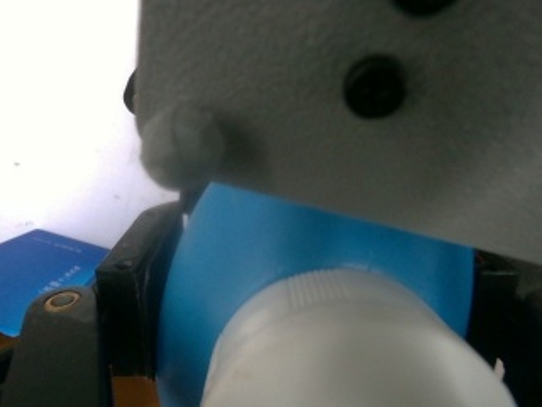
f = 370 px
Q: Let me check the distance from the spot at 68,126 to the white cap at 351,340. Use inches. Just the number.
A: 14.4
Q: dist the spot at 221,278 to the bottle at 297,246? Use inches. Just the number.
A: 0.6
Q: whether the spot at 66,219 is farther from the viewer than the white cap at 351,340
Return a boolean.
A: True
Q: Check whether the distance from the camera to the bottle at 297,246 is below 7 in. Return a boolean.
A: True
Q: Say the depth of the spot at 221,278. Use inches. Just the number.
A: 2.8
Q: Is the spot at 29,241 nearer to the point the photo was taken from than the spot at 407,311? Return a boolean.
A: False
